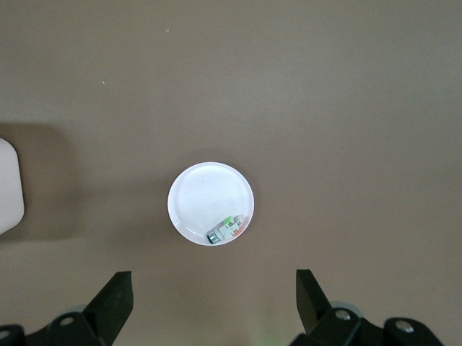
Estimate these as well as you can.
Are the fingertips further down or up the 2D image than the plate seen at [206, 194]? down
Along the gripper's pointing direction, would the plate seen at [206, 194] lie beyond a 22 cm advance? yes
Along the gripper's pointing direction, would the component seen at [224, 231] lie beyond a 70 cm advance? no
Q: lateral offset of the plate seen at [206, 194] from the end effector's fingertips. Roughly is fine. 4 cm left
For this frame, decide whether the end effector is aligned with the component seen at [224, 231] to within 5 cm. no
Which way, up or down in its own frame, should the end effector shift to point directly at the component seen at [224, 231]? down
